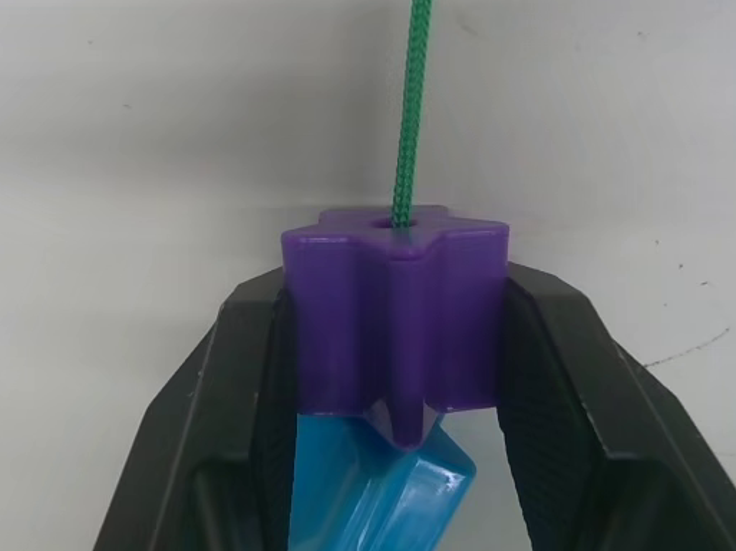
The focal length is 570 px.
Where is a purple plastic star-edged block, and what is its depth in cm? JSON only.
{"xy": [399, 306], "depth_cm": 7.4}
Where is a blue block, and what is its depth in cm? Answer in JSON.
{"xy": [373, 504], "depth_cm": 9.2}
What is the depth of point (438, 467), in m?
0.093
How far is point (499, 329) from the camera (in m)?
0.082
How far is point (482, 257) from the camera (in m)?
0.081
